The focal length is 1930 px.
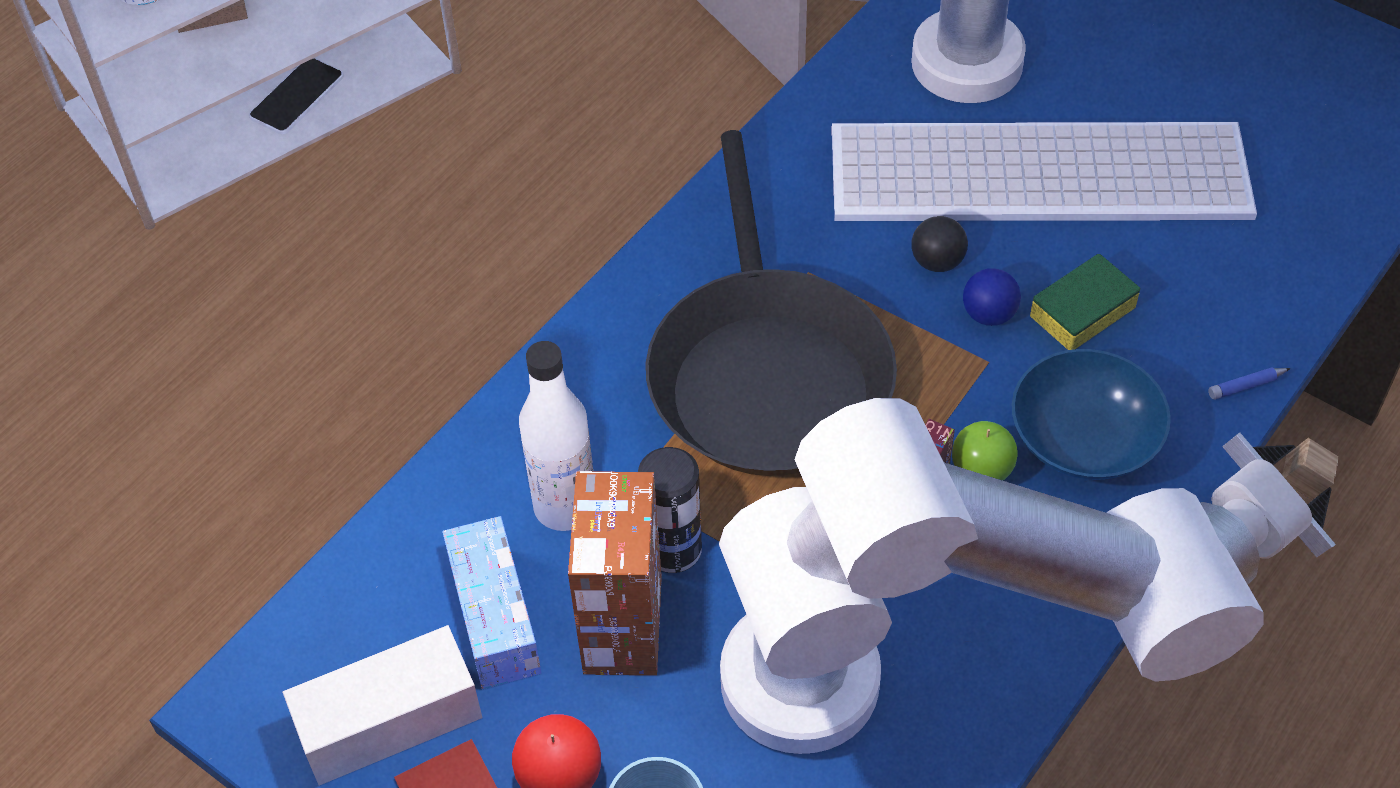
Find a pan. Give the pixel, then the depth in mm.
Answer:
(763,353), 1907 mm

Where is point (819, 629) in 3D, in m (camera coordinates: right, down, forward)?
(0.093, 0.183, 1.503)

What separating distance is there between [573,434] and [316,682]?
30.4 cm

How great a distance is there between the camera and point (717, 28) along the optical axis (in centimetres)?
311.5

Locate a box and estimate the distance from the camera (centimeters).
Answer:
(616, 572), 156.6 centimeters

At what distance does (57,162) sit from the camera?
2.973 metres

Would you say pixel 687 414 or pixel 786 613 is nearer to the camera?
pixel 786 613

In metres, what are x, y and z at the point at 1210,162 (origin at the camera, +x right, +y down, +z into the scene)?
(0.535, -0.243, 2.026)

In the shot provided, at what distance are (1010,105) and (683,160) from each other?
91.9 centimetres

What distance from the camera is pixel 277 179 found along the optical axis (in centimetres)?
294.2

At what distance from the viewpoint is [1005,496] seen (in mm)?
1485

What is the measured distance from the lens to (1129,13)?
2.185m

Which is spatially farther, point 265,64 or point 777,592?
point 265,64

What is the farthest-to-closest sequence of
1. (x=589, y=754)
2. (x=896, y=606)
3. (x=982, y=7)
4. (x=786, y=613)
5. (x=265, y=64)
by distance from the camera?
(x=265, y=64), (x=982, y=7), (x=896, y=606), (x=589, y=754), (x=786, y=613)

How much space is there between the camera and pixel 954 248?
6.327 feet

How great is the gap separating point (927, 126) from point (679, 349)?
1.303ft

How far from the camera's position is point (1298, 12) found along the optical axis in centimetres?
218.0

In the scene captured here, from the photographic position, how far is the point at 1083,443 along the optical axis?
183.6cm

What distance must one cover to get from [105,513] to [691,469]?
1217 millimetres
